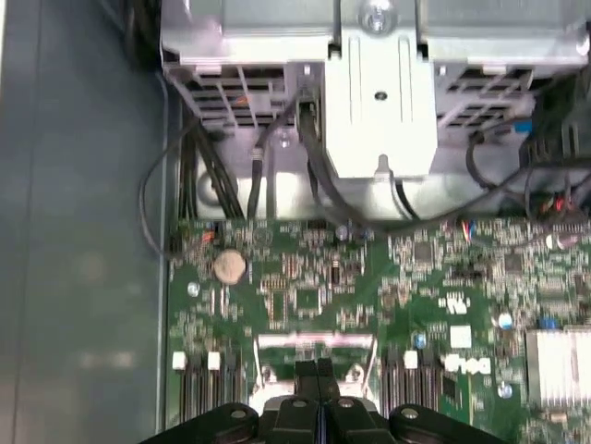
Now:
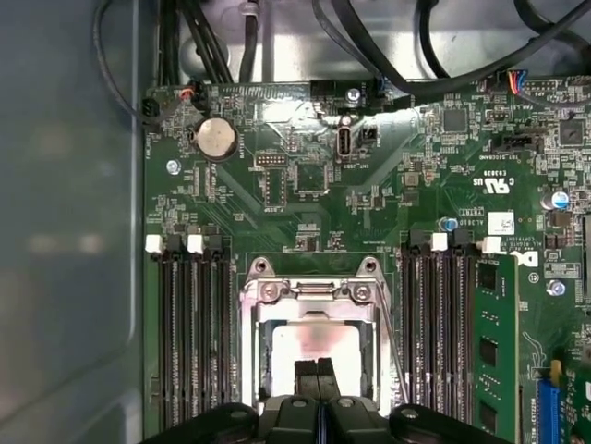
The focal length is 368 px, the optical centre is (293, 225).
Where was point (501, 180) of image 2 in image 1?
[460, 301]
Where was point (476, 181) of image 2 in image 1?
[440, 302]
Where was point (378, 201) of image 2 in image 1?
[362, 319]
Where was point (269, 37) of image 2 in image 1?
[272, 174]
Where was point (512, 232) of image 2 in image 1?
[469, 344]
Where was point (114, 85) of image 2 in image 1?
[152, 239]
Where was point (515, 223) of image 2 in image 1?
[472, 336]
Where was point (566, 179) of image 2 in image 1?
[510, 301]
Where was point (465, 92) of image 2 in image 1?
[431, 229]
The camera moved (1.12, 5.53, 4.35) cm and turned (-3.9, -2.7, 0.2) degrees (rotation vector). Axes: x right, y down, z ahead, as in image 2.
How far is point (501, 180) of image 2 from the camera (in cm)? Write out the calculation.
Same point in image 1: (460, 301)
Lens distortion: small
Corrected for the turn = (460, 301) rotated by (3.9, 2.7, -0.2) degrees = (479, 276)
Parallax in y = 276 - 180 = 96 px
Pixels from centre = 276 - 225 = 51 px
Depth = (focal length * move down - pixels from centre * move ahead) / parallax = (368 * 5.53 - 51 * 4.35) / 96 = (2035.04 - 221.85) / 96 = 1813.19 / 96 = 18.9 cm
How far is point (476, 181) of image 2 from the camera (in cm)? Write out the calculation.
Same point in image 1: (440, 302)
Lens distortion: small
Corrected for the turn = (440, 302) rotated by (3.9, 2.7, -0.2) degrees = (459, 277)
Parallax in y = 277 - 181 = 96 px
Pixels from centre = 277 - 225 = 52 px
Depth = (focal length * move down - pixels from centre * move ahead) / parallax = (368 * 5.53 - 52 * 4.35) / 96 = (2035.04 - 226.2) / 96 = 1808.84 / 96 = 18.8 cm
